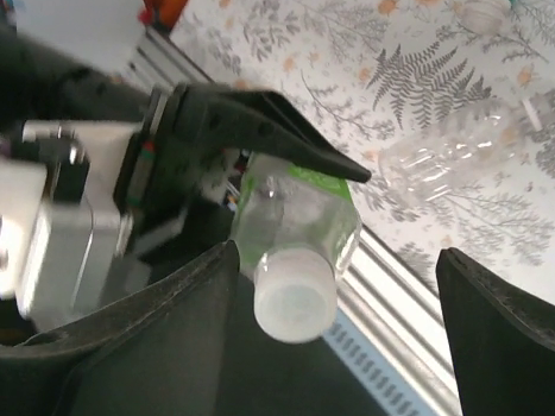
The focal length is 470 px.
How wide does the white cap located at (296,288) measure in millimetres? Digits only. 31
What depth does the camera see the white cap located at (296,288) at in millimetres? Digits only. 175
